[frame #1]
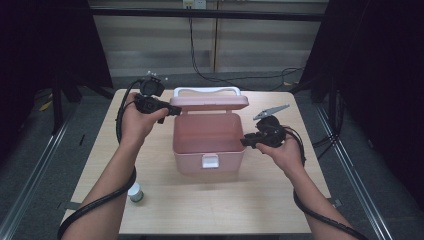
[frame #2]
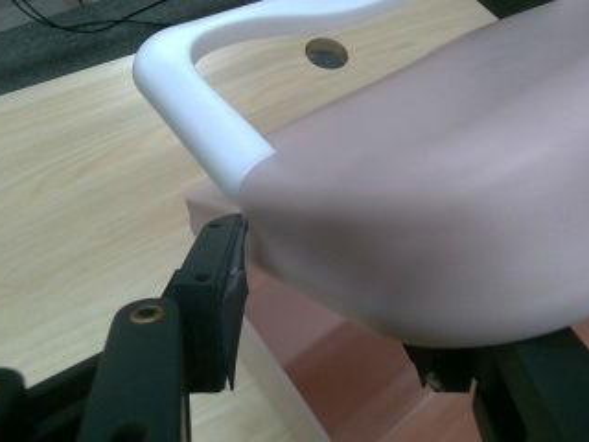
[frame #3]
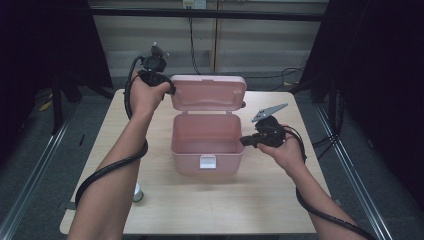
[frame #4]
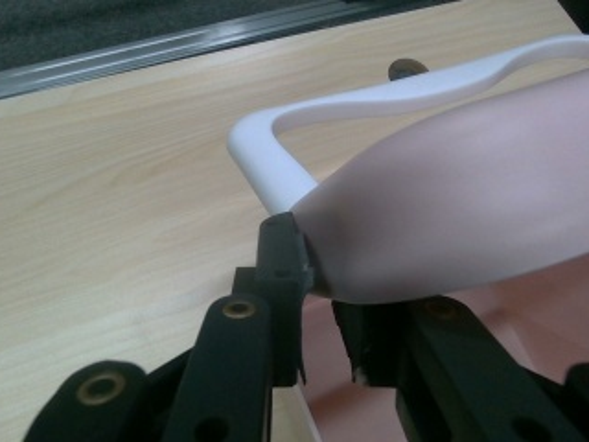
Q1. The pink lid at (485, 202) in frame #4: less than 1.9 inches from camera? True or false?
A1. False

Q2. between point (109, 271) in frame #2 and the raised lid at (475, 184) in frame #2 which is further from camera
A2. Point (109, 271) in frame #2

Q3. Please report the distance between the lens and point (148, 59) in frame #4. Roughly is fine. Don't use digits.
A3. Forty-five inches

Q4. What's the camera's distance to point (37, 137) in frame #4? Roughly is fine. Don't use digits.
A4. Thirteen inches

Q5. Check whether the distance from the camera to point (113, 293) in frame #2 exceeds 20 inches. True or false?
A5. False

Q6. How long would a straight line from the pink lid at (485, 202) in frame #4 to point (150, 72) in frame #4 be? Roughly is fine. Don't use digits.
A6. Fifteen inches

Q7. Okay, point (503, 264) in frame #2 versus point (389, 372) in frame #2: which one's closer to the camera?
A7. Point (503, 264) in frame #2

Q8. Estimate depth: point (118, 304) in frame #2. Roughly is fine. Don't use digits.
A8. Eleven inches

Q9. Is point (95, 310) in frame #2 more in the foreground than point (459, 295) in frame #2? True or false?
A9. False

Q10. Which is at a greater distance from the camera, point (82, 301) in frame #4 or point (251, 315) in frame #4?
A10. Point (82, 301) in frame #4

